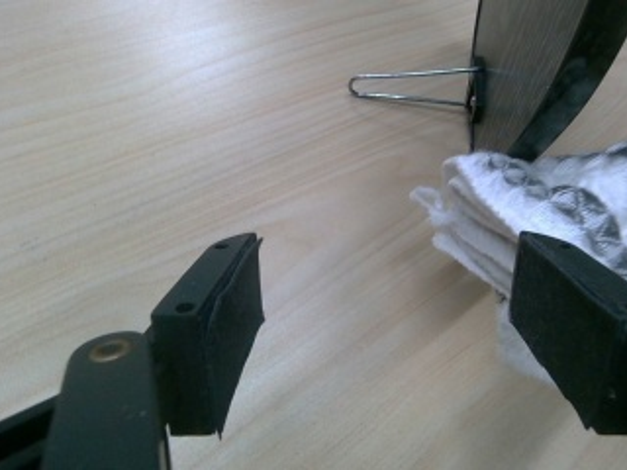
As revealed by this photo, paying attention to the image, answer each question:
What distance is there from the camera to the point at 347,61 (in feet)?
0.857

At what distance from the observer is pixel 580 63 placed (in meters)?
0.117

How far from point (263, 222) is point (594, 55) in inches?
5.45

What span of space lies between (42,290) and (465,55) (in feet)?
0.898

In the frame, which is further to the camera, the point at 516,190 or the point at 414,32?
the point at 414,32

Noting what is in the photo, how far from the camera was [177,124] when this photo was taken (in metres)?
0.220

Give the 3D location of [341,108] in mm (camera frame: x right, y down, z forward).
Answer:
(16, -71, 240)

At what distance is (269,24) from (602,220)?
230 millimetres

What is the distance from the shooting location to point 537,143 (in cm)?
14.2

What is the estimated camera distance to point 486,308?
18.6 cm

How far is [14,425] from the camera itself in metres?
0.063

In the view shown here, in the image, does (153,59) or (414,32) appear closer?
(153,59)

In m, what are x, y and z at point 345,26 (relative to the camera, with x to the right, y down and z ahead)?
(0.022, -0.138, 0.280)

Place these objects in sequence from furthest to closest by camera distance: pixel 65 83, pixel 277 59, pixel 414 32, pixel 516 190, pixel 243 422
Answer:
pixel 414 32, pixel 277 59, pixel 65 83, pixel 243 422, pixel 516 190

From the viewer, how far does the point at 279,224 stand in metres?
0.197

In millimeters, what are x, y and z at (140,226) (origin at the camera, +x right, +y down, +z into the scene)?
(-74, -4, 189)

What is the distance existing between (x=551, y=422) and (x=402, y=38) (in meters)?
0.241

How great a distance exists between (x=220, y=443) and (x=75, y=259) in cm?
9.4

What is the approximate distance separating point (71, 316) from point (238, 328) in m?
0.109

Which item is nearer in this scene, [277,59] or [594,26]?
[594,26]

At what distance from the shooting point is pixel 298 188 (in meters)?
0.208

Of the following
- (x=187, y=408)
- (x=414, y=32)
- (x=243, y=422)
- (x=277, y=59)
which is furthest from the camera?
(x=414, y=32)

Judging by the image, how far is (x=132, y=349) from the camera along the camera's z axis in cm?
6.9
